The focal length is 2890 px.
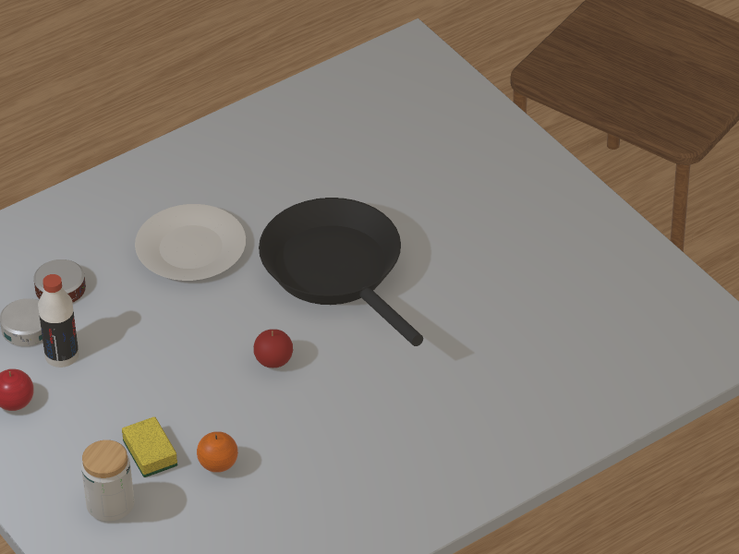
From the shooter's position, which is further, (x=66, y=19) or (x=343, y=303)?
(x=66, y=19)

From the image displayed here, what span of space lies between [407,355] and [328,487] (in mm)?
316

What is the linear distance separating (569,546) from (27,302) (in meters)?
1.26

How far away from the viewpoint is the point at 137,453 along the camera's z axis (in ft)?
14.98

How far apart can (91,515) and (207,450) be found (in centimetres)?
20.7

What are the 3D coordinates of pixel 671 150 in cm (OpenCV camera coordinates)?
(58.3, -24.6, 559.9)

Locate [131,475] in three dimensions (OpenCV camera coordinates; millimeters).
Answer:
(-369, 308, 4485)

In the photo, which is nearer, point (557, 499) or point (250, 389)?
point (250, 389)

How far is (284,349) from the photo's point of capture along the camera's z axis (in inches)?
185.05

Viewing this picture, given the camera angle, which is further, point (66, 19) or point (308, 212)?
point (66, 19)

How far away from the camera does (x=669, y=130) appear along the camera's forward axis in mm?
5639

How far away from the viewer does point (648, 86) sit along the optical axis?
5.73 m

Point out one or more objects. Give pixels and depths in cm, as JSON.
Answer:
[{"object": "plate", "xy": [190, 242], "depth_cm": 494.7}, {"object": "bottle", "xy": [57, 323], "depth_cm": 467.5}]

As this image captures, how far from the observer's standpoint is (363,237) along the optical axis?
494.8 centimetres

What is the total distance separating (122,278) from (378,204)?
0.47 m

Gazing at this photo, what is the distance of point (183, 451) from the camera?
4608mm

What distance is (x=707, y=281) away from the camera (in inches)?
191.49

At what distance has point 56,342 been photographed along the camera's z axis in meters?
4.71
